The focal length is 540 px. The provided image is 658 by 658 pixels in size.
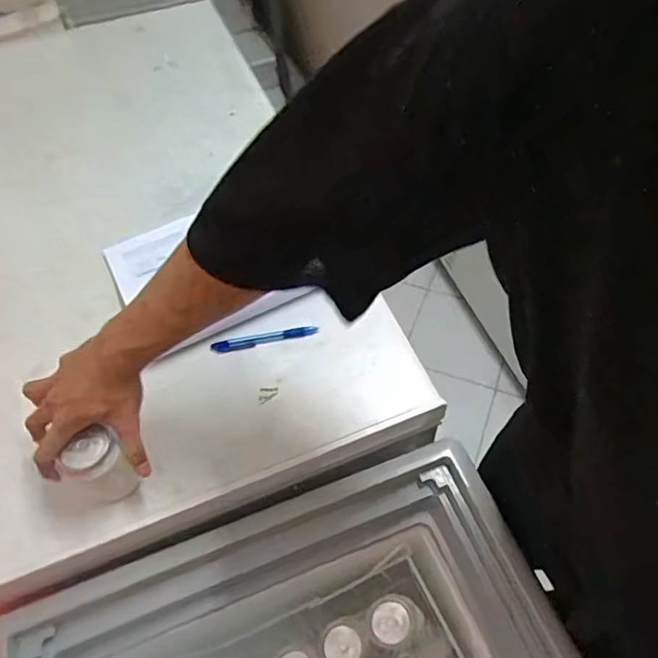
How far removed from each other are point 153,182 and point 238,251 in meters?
0.484

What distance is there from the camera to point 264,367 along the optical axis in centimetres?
68.5

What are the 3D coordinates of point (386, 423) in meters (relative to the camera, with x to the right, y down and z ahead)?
(0.069, 0.113, 0.635)

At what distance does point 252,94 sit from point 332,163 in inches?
26.84

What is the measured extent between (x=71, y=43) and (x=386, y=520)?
1117mm

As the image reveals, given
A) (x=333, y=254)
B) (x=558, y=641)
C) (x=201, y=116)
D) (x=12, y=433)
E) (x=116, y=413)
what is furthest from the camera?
(x=201, y=116)

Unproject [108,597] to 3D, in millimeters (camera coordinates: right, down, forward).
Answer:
(-238, 290, 579)

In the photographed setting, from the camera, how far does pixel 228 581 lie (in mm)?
611

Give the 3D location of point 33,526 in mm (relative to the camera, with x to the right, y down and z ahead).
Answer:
(-325, 218, 599)

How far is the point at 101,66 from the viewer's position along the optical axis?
1.193 m

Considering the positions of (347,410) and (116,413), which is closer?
(116,413)

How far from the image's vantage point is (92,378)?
52.4 cm

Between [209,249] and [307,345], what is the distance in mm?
265

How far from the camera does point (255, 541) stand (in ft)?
1.989

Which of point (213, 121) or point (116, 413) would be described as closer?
point (116, 413)

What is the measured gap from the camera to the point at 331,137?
349 millimetres

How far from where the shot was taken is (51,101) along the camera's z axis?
4.087 feet

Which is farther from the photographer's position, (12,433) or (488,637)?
(12,433)

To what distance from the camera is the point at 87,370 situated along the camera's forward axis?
527 mm

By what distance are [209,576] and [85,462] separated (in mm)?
192

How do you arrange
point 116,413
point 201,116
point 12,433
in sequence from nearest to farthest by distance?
1. point 116,413
2. point 12,433
3. point 201,116

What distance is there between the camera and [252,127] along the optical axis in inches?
38.65

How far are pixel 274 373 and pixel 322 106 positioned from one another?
40.3cm
